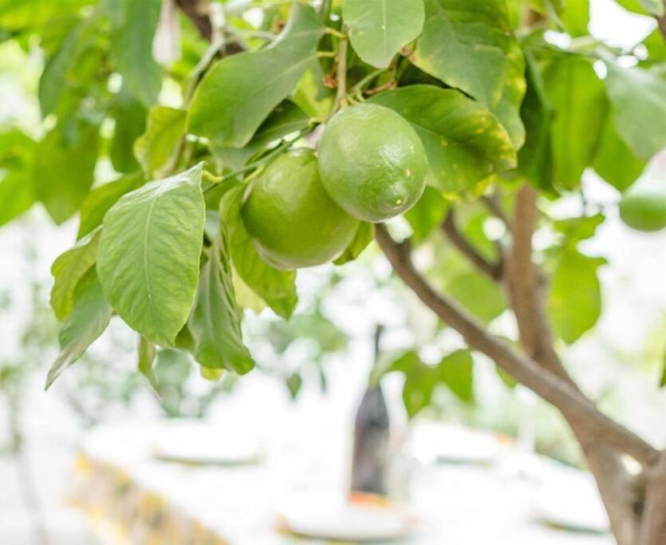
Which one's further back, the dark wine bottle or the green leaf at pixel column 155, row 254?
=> the dark wine bottle
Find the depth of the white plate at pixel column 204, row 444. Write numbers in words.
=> three hundred thirteen centimetres
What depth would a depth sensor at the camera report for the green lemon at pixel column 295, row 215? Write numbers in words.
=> seventy-seven centimetres
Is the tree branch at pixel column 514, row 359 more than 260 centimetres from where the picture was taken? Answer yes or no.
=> no
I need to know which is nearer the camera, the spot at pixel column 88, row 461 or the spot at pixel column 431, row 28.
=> the spot at pixel column 431, row 28
